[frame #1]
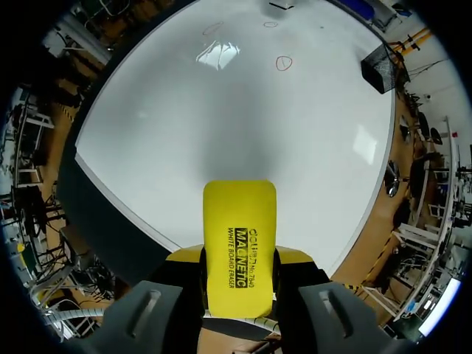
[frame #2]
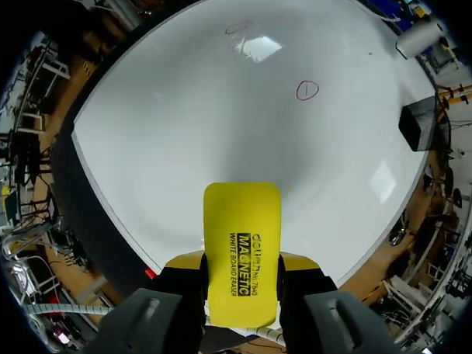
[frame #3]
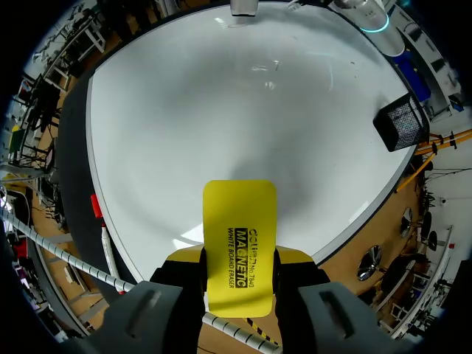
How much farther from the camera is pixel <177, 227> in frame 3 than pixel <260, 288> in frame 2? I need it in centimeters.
8.3 centimeters

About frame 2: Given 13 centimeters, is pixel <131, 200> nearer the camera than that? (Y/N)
N

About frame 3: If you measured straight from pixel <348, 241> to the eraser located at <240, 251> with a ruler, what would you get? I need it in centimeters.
18.3 centimeters

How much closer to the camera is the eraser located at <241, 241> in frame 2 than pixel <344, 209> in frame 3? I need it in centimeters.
8.2 centimeters

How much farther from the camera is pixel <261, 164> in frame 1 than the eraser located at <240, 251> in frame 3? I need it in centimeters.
9.9 centimeters

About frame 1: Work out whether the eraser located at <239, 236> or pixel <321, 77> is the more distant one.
pixel <321, 77>

